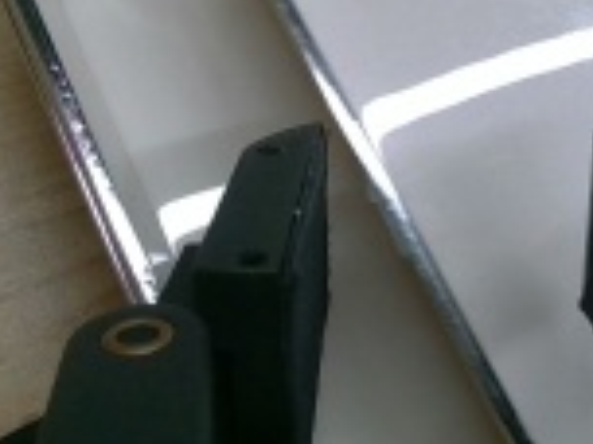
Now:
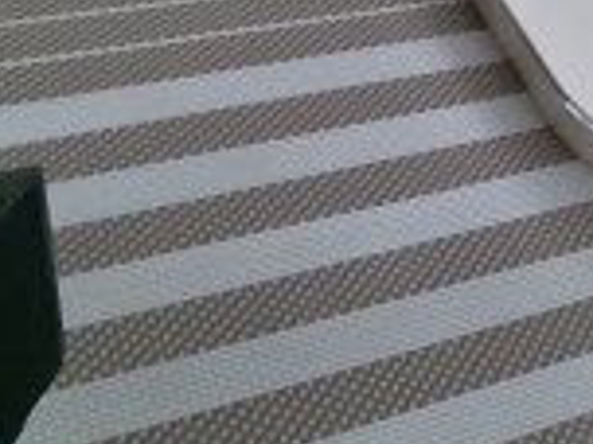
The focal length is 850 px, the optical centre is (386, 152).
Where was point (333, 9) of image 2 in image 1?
out of view
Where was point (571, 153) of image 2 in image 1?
out of view
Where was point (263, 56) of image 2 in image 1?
out of view
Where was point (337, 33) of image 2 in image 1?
out of view
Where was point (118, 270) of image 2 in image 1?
out of view
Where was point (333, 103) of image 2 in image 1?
out of view
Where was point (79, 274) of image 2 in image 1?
out of view
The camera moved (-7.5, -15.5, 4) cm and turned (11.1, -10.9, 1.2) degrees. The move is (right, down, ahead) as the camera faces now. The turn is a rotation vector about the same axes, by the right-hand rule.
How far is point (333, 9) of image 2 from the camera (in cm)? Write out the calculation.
Same point in image 1: out of view, so can't triangulate
Estimated depth: about 22.3 cm
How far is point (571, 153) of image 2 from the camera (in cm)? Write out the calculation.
Same point in image 1: out of view, so can't triangulate
Estimated depth: about 20.9 cm
